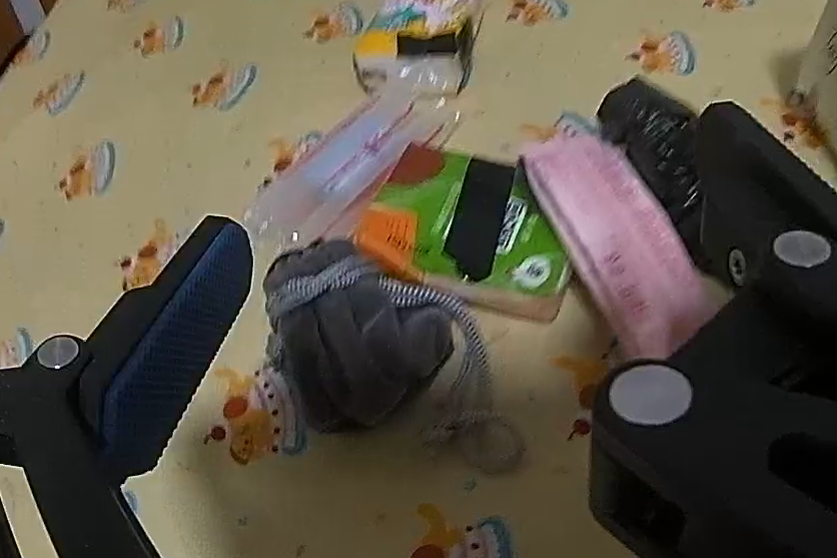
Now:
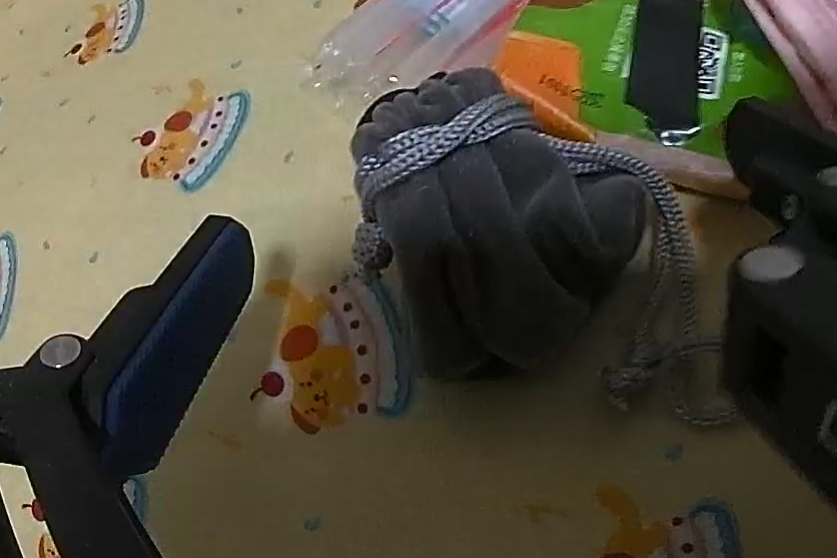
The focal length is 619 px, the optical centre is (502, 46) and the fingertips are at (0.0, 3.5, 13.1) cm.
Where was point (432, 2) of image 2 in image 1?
[325, 176]
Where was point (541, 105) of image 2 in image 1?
[386, 257]
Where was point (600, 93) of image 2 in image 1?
[428, 248]
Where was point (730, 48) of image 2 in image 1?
[527, 214]
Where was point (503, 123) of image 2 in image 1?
[353, 276]
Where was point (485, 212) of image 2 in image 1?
[339, 331]
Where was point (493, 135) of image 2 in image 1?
[347, 283]
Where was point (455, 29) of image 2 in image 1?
[339, 197]
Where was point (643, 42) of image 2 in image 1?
[463, 210]
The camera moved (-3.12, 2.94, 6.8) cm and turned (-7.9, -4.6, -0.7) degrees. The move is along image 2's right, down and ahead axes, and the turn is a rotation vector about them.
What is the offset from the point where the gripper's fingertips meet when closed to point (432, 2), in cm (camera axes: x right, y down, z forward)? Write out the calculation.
In image 1: (325, 176)
Lens distortion: too large to triangulate
Estimated depth ≈ 16.7 cm
Right of the camera = (x - centre x) · depth / focal length = (432 - 502) · 16.7 / 619 = -1.9 cm
Down from the camera = (y - centre y) · depth / focal length = (2 - 46) · 16.7 / 619 = -1.2 cm
From the fingertips = (right, down, depth) - fingertips = (-1.9, -1.2, 16.7) - (0.0, 3.5, 13.1) = (-1.9, -4.7, 3.6) cm
Would the fingertips close on that exact spot? no
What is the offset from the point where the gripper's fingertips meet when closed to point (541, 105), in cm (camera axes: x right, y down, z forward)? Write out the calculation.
In image 1: (386, 257)
Lens distortion: too large to triangulate
Estimated depth ≈ 13.7 cm
Right of the camera = (x - centre x) · depth / focal length = (541 - 502) · 13.7 / 619 = 0.9 cm
Down from the camera = (y - centre y) · depth / focal length = (105 - 46) · 13.7 / 619 = 1.3 cm
From the fingertips = (right, down, depth) - fingertips = (0.9, 1.3, 13.7) - (0.0, 3.5, 13.1) = (0.9, -2.2, 0.6) cm
Would the fingertips close on that exact spot? no
